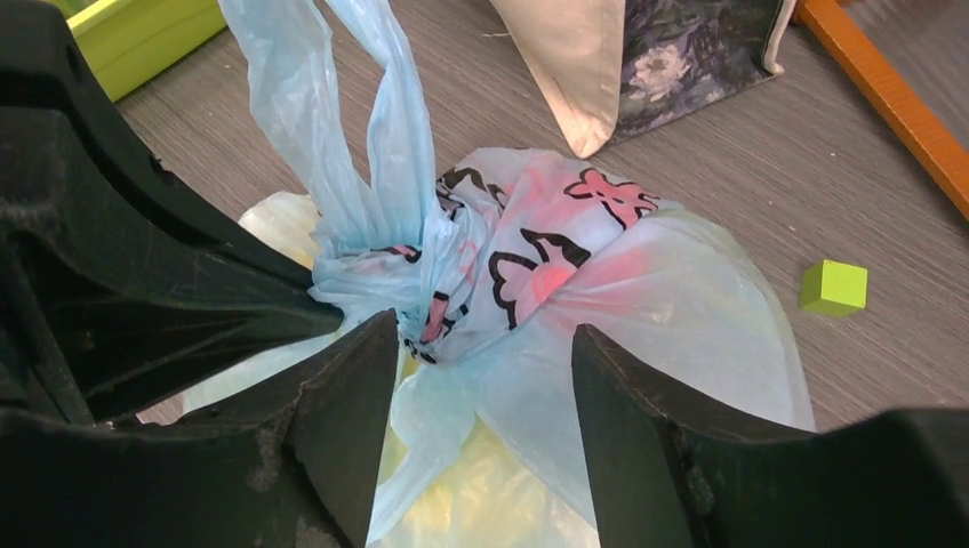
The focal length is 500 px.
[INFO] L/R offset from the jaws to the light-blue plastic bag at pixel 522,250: right: 0.6 inches
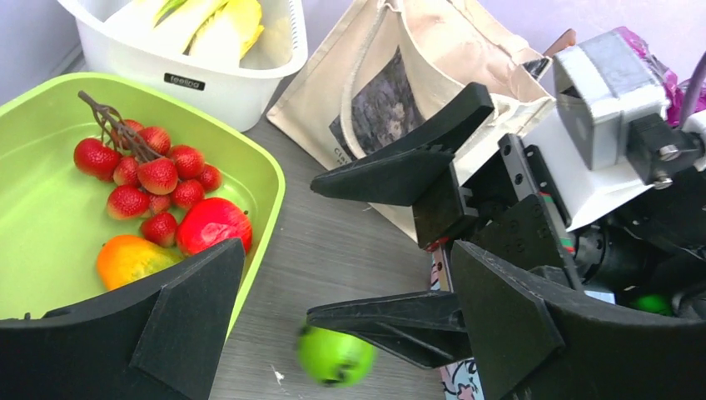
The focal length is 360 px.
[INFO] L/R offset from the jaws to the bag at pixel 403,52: right: 2.3 inches
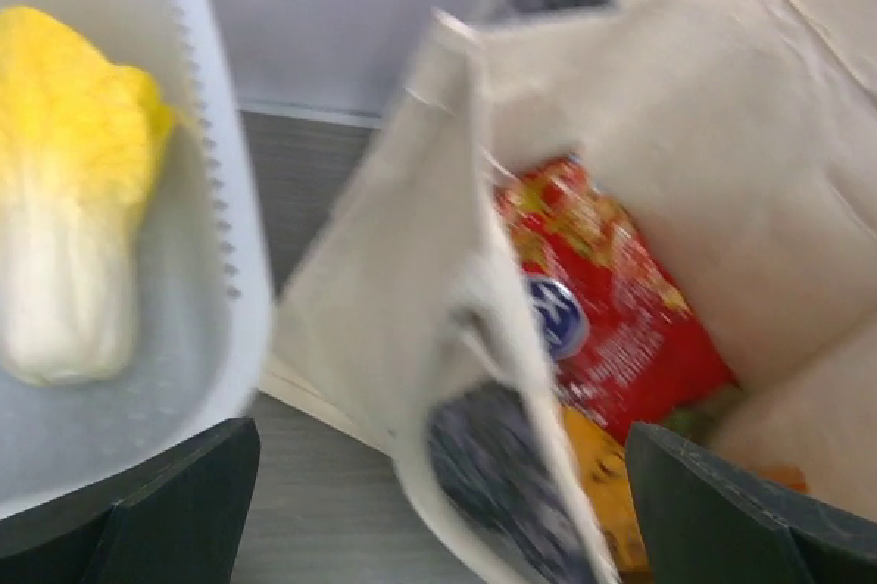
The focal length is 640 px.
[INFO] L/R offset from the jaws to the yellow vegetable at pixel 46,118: left: 8.8 inches
